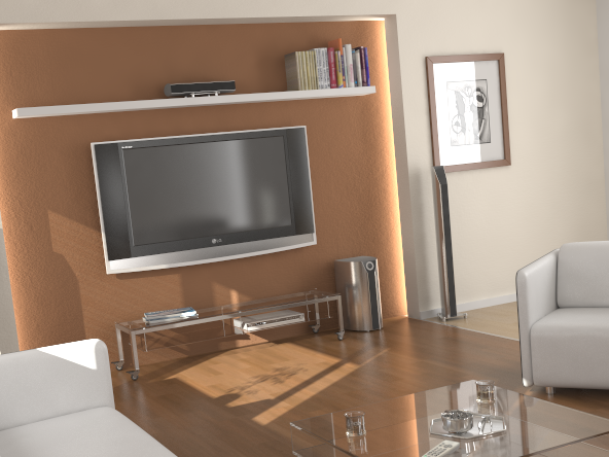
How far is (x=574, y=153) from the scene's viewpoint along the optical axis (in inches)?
303

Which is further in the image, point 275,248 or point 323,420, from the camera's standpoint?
point 275,248

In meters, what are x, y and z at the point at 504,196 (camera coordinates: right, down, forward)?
(1.61, -0.26, 7.39)

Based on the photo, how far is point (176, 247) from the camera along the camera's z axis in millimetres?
6327

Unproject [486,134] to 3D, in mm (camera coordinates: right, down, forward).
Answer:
(1435, -741, 7276)

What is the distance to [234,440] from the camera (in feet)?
14.5

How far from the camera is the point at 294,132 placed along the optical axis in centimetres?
671

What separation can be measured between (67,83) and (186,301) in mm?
1686

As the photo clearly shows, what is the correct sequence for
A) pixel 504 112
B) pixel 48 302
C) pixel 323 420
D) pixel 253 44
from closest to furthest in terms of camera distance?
pixel 323 420, pixel 48 302, pixel 253 44, pixel 504 112

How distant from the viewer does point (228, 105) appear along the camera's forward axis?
657 centimetres

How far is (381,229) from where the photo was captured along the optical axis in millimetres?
7170

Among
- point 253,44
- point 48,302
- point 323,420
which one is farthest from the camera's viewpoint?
point 253,44

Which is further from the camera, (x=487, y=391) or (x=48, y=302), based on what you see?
(x=48, y=302)

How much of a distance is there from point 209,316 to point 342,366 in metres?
0.99

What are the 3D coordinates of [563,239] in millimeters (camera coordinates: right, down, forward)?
(2170, 93, 7679)

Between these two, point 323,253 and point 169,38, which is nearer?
point 169,38

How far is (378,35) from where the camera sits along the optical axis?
7.10 meters

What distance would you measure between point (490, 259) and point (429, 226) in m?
0.65

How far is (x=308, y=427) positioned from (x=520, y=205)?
443cm

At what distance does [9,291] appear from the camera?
5.68m

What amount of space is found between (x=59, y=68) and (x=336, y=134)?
6.91ft

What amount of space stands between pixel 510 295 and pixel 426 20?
2.29 m

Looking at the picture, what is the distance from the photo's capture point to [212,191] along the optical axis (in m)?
6.44
